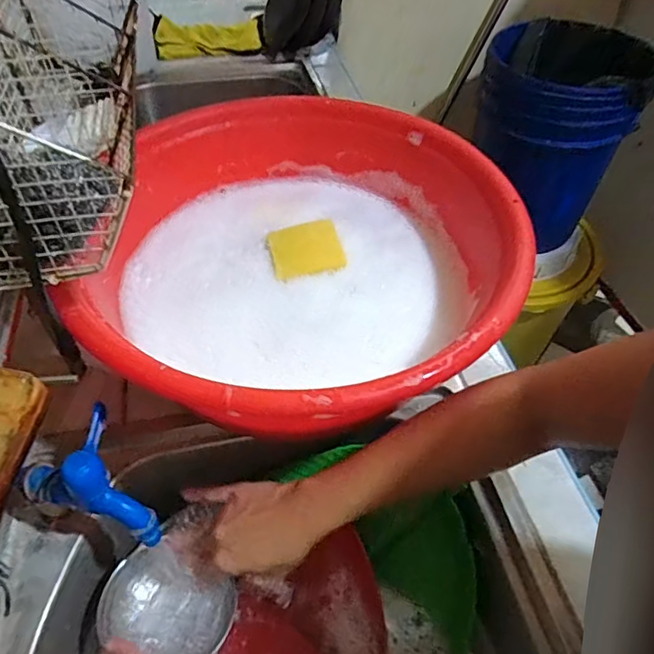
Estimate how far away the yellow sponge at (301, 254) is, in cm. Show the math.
Edge pixels: (270, 260), (341, 242)
True span ≈ 8.2 cm
Apparent span = √((341 − 270)² + (260 − 242)²) = 73 px
Focal length ≈ 510 px
Depth = focal length × true span ÷ apparent span = 510 × 8.2 ÷ 73 = 57.3 cm
